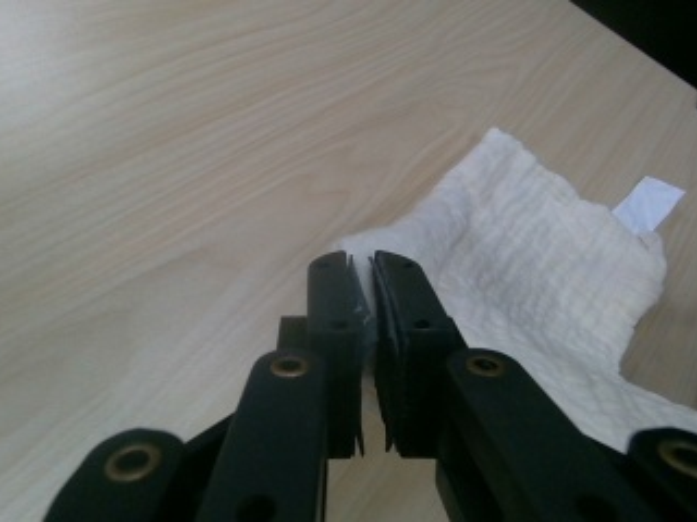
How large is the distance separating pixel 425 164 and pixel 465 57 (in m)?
0.144

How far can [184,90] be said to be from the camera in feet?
0.873

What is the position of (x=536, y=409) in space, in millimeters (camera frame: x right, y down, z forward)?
(24, 19, 62)

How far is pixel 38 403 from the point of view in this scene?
162 mm

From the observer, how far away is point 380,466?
194 mm

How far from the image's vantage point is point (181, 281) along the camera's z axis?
0.673ft

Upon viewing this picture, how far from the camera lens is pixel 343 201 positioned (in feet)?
0.860

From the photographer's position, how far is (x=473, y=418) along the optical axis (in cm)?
6.1

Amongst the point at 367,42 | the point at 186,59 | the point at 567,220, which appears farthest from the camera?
the point at 367,42

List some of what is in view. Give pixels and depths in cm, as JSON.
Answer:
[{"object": "fabric", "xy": [528, 262], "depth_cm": 27.6}]

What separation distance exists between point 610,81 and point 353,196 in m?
0.330

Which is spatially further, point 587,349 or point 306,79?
point 306,79

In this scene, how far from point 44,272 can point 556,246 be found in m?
0.269

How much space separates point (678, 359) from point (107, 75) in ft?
1.192

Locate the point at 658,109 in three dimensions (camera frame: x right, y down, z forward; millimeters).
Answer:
(284, -139, 452)

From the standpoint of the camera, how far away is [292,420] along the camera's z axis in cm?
6.0

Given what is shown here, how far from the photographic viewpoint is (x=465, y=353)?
7.6cm

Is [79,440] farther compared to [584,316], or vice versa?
[584,316]
